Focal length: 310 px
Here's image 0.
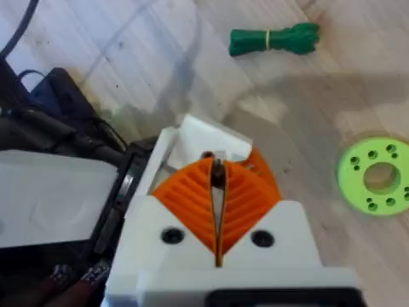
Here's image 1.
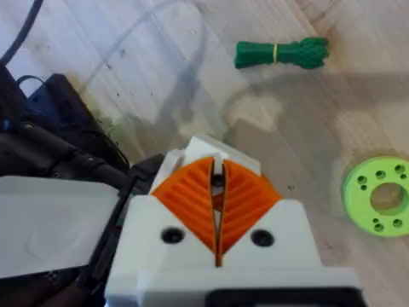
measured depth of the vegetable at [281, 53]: 32.5 cm
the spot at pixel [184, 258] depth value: 10.7 cm
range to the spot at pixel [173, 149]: 40.4 cm
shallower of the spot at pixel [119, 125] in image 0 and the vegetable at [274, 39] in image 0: the vegetable at [274, 39] in image 0
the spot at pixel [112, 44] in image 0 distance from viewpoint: 40.9 cm
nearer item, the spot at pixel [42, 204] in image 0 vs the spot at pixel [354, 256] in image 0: the spot at pixel [42, 204] in image 0
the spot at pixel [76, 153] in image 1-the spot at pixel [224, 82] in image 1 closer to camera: the spot at pixel [76, 153] in image 1
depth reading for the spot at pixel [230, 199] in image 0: 14.2 cm
